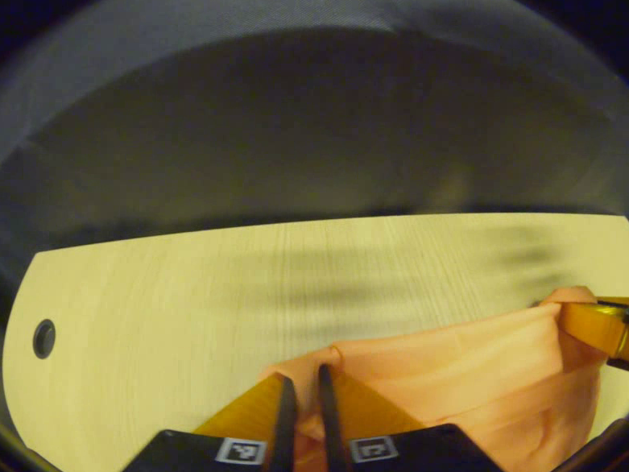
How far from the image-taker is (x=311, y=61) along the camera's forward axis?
0.119m

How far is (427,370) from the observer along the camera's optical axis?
14.6 centimetres

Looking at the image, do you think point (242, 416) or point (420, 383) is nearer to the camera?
point (242, 416)

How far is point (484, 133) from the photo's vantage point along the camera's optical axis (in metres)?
0.149

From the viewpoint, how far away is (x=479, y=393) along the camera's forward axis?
0.136m

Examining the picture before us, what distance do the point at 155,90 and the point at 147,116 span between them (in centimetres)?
2.2

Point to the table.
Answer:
[153, 307]

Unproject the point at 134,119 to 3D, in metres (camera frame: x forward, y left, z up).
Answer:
(0.130, 0.124, 0.096)

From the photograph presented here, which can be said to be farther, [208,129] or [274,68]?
[208,129]

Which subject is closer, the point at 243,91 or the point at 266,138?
the point at 243,91

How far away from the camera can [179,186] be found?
18.3 cm

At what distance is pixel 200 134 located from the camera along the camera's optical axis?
14.9cm

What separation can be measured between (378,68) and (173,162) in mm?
157

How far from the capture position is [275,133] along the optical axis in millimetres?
156

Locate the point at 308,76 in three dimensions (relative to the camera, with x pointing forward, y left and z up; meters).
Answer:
(0.126, 0.002, 0.108)

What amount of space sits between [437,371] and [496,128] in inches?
8.33

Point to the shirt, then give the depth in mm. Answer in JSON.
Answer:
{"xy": [460, 379], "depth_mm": 144}

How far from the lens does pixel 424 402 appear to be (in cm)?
13.1

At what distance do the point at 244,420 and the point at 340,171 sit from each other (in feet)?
0.595
